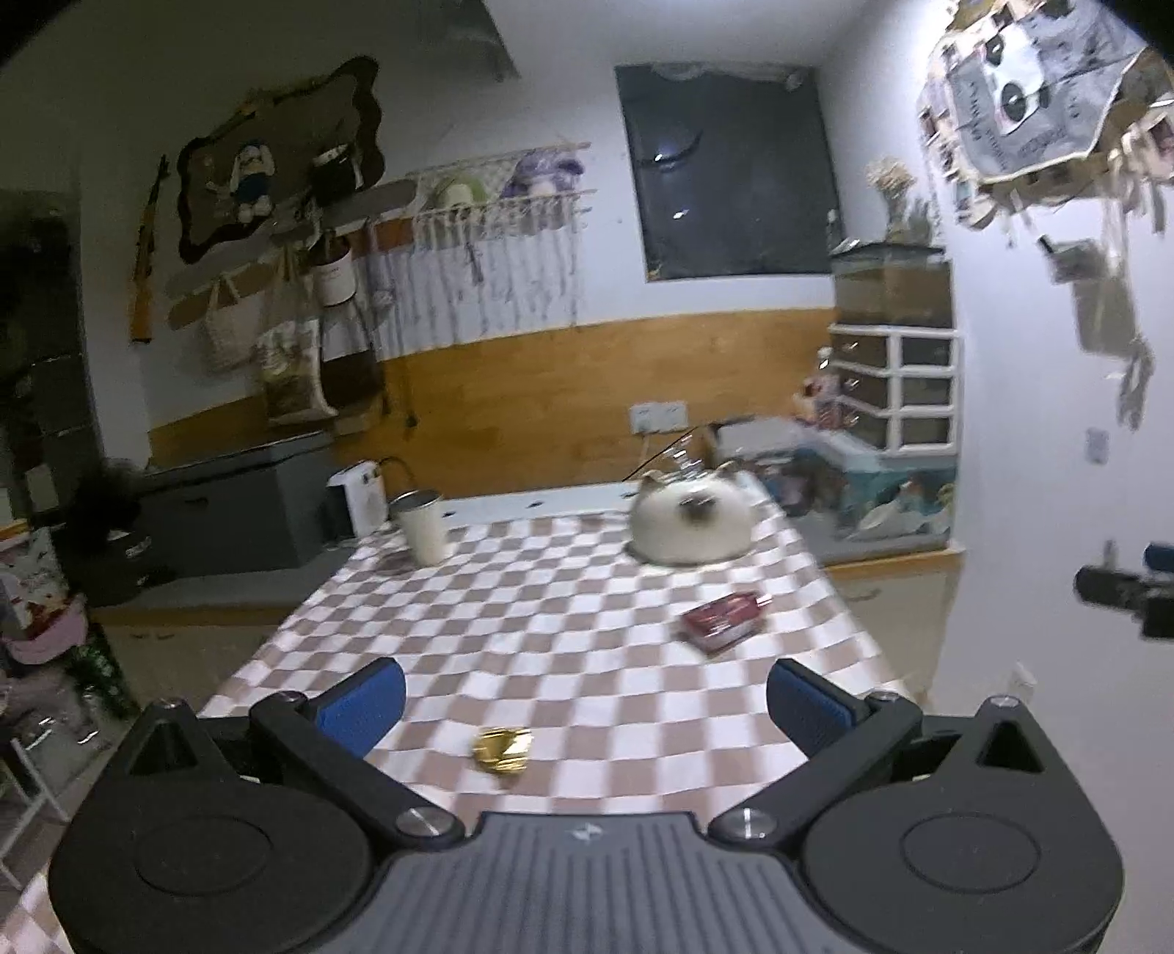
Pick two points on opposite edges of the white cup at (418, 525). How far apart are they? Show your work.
Real span ≈ 12.1 cm
Endpoints: (413, 490), (425, 566)
Span in the image = √((425 − 413)² + (566 − 490)²) = 77 px
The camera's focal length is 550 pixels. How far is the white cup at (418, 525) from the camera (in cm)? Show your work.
Depth = focal length × real span / span in the image = 550 × 12.1 / 77 = 86.4 cm
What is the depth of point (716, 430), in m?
1.539
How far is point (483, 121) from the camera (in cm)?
136.5
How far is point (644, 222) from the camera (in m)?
1.513
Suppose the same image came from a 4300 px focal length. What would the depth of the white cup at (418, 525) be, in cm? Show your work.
Depth = focal length × real span / span in the image = 4300 × 12.1 / 77 = 675.7 cm
